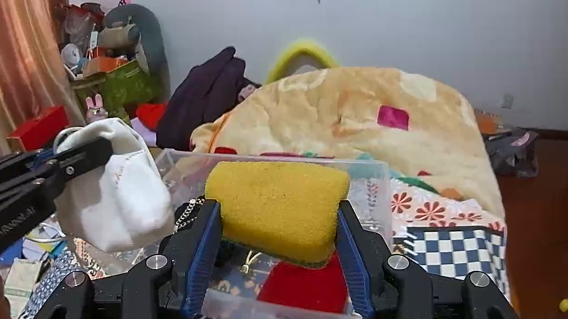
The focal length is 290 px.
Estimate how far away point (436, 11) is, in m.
1.213
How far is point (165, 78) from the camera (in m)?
1.851
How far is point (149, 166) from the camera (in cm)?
15.5
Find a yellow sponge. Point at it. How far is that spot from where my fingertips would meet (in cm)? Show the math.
Where the fingertips would meet: at (276, 217), depth ~ 12.9 cm
Yellow sponge: at (278, 208), depth ~ 11.5 cm
Ahead = object depth - fingertip depth = 11.5 - 12.9 = -1.4 cm
Right of the fingertips ~ 0.1 cm
Down from the fingertips ~ -0.8 cm
Straight-line distance = sqrt(ahead**2 + right**2 + down**2) = sqrt((-1.4)**2 + 0.1**2 + (-0.8)**2) = 1.6 cm
